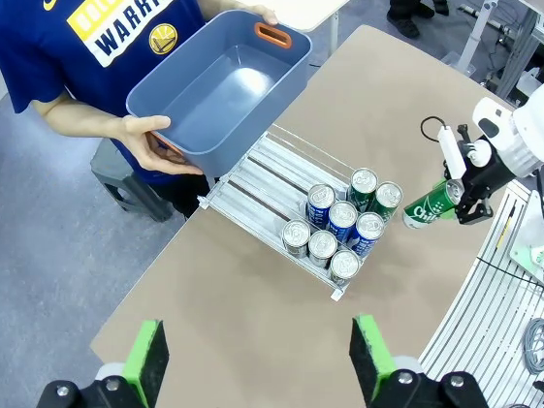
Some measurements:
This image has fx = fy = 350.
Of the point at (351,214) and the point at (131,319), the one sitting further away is the point at (131,319).
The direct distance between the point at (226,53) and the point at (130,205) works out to 133.9 cm.
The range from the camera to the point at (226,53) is 63.3 cm.
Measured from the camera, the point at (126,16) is 51.5 cm away.
